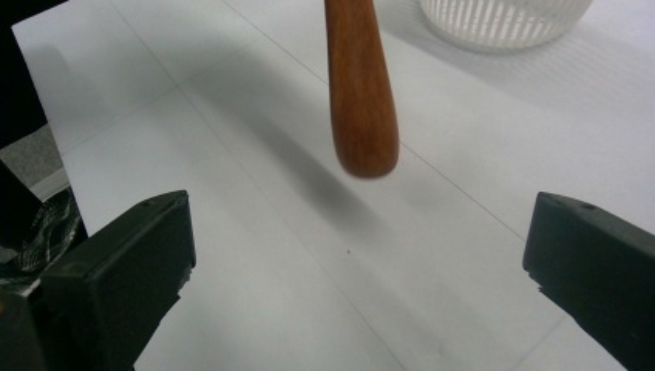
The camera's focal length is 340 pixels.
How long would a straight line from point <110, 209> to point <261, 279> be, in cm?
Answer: ~12.6 centimeters
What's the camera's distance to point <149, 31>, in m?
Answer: It's about 0.343 meters away.
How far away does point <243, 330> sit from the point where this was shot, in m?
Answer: Maybe 0.177 meters.
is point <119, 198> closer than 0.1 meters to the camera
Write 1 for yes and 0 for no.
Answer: 0
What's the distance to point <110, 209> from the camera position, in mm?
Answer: The depth is 232 millimeters.
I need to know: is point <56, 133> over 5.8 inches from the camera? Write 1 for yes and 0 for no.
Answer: 1
